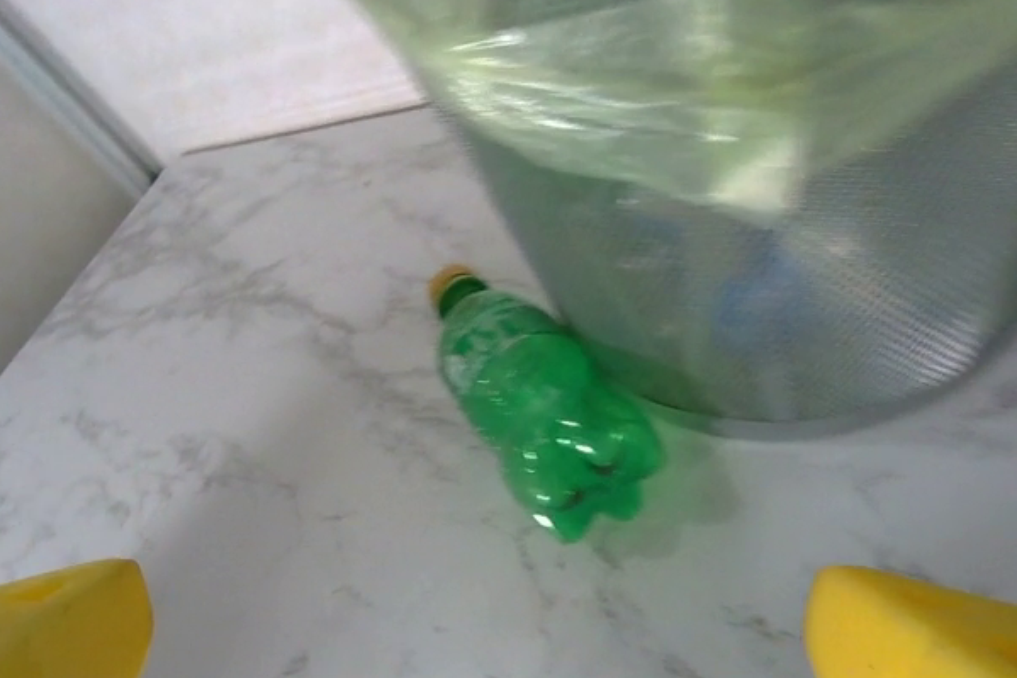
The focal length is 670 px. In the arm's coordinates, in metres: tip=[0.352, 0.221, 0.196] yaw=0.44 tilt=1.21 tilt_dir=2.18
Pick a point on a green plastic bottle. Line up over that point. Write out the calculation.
Green plastic bottle: at (578, 446)
Going straight down, the gripper lands: below the picture
Gap right in the picture ≈ -0.015 m
Gap up in the picture ≈ 0.103 m
Picture right, in the arm's axes = (cos(yaw), sin(yaw)) = (cos(0.44), sin(0.44)) = (0.905, 0.426)
Picture up, in the arm's axes = (-sin(yaw), cos(yaw)) = (-0.426, 0.905)
Move = gap right × picture right + gap up × picture up = -0.015 × (0.905, 0.426) + 0.103 × (-0.426, 0.905) = (-0.057, 0.087) m
Target = tip + move = (0.352, 0.221) + (-0.057, 0.087) = (0.295, 0.308) m
Length of the move = √((-0.057)² + 0.087²) = 0.104 m
Already lined up (within 0.02 m)? 0.104 ≥ 0.02, so no
